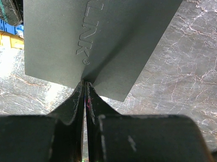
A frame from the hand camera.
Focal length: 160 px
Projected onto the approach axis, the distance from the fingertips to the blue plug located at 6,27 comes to 1.2 inches.
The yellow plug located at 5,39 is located 3.2 inches from the end effector's fingertips.
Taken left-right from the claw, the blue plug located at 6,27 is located 2.6 inches left.
